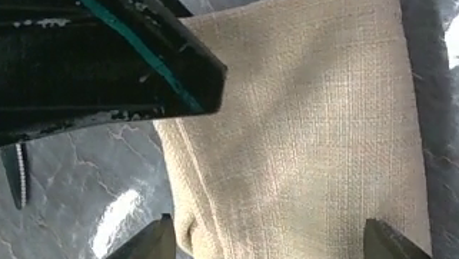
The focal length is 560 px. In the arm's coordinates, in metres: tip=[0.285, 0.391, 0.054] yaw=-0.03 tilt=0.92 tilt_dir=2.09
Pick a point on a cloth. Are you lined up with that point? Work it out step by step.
Cloth: at (309, 152)
Going straight down, the gripper lands at: (306, 221)
Offset right in the picture ≈ 0.001 m
Offset up in the picture ≈ 0.020 m
Picture right, in the arm's axes = (cos(yaw), sin(yaw)) = (cos(-0.03), sin(-0.03)) = (1.000, -0.030)
Picture up, in the arm's axes = (-sin(yaw), cos(yaw)) = (0.030, 1.000)
Move = offset right × picture right + offset up × picture up = 0.001 × (1.000, -0.030) + 0.020 × (0.030, 1.000) = (0.002, 0.020) m
Target = tip + move = (0.285, 0.391) + (0.002, 0.020) = (0.287, 0.411) m
Length of the move = √(0.002² + 0.020²) = 0.02010 m
Lined up (within 0.02 m)? 0.02010 ≥ 0.02, so no
